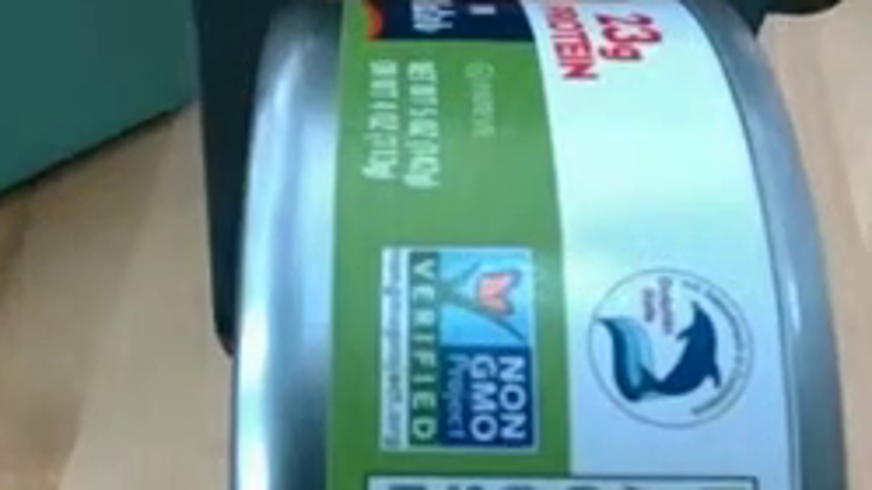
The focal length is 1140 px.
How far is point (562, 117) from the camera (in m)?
0.072
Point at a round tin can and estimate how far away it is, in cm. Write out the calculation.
Location: (537, 456)
Edge pixels: (234, 463), (843, 452)
Size in pixels = sqrt((843 - 234)^2 + (463 - 452)^2) = 609 px
Real size ≈ 3.3 cm
Depth = focal length * real size / size in pixels = 1140 * 3.3 / 609 = 6.2 cm
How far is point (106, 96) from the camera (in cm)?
35.6
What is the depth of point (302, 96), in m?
0.075
